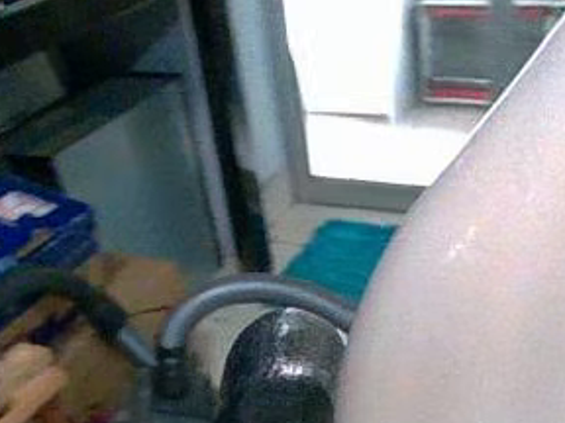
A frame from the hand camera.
Estimate how far from the lens pixel (469,290) is.
[A] 2.1 centimetres
[B] 5.8 centimetres
[C] 3.5 centimetres
[D] 9.5 centimetres
B
Depth reading at pixel (410,284)?
[A] 6.0 centimetres
[B] 22.7 centimetres
[C] 43.9 centimetres
[D] 11.7 centimetres
A
Between pixel (51,255) and pixel (401,351), what's closest to the camera?
[A] pixel (401,351)
[B] pixel (51,255)
A
Given pixel (102,306) and pixel (44,359), return the one farther from the camera.
[A] pixel (102,306)
[B] pixel (44,359)
A
distance from pixel (102,306) to pixel (44,359)?
[A] 16.1 centimetres
[B] 26.5 centimetres
B
